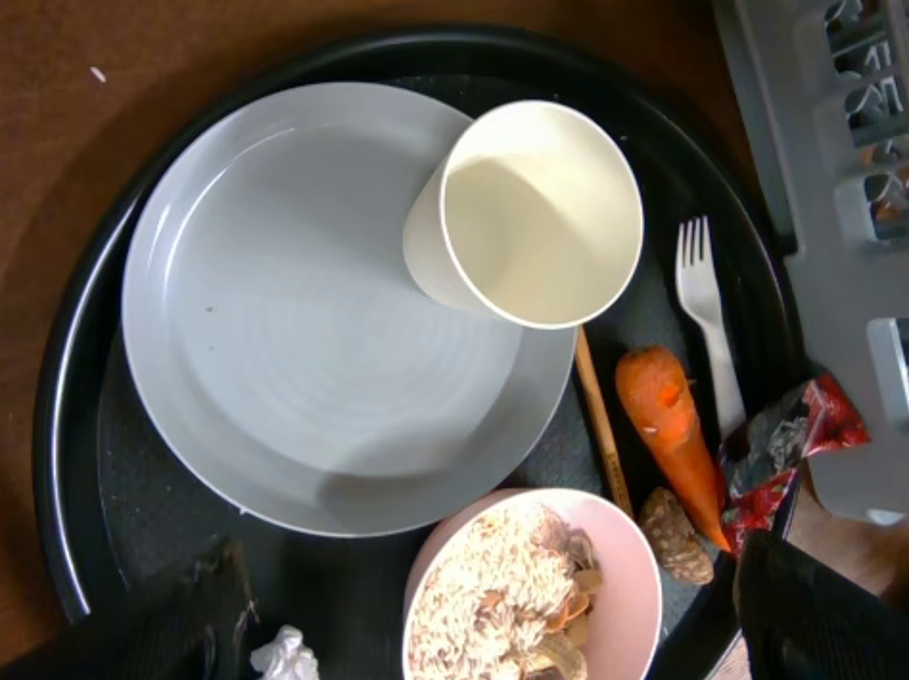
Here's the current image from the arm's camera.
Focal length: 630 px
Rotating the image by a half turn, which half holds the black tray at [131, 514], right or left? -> right
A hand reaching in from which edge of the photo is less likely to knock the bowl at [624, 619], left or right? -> left
